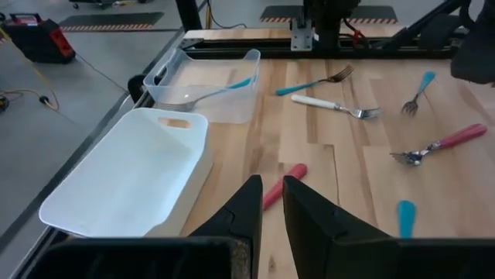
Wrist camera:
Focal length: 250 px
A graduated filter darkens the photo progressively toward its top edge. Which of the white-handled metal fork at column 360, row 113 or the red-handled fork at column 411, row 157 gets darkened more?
the white-handled metal fork
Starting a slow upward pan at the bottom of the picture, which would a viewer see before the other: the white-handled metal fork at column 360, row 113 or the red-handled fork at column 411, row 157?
the red-handled fork
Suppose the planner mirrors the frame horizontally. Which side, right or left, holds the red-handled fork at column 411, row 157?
left
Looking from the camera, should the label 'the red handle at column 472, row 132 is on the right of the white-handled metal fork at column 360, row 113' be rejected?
no
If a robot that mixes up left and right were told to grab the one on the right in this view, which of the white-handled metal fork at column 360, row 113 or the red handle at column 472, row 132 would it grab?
the white-handled metal fork
